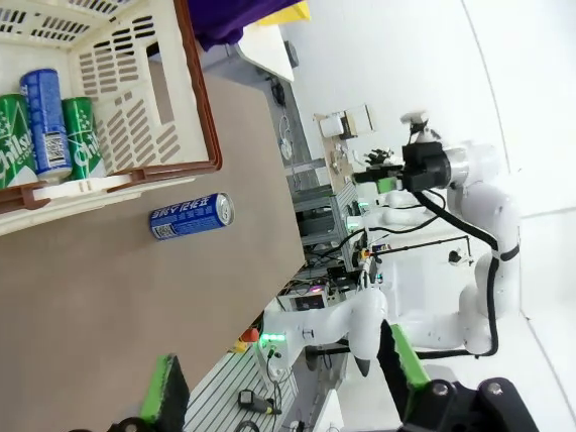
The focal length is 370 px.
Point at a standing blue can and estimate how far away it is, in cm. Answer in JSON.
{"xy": [192, 214], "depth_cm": 53.6}
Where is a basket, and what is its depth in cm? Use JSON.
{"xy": [192, 121], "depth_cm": 38.1}
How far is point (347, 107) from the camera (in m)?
4.08
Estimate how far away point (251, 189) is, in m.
0.94
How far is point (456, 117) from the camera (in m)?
3.58
